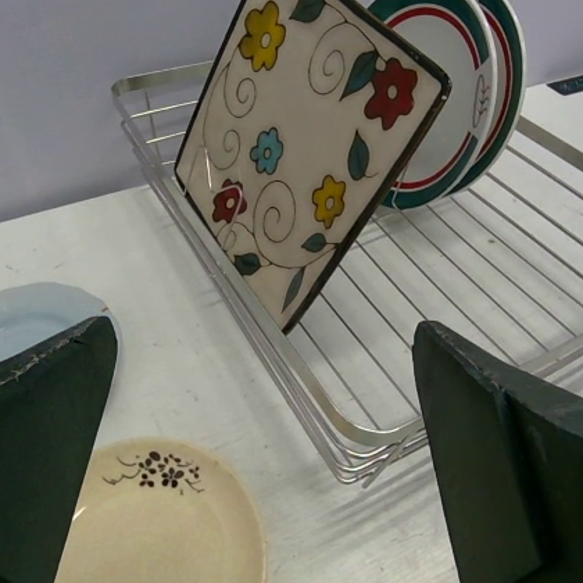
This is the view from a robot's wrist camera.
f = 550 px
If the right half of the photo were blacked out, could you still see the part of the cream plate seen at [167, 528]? yes
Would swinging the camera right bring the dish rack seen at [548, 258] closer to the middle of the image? yes
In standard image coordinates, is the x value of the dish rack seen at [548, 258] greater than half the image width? yes
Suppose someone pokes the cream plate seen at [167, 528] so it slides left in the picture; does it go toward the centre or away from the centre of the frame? away from the centre
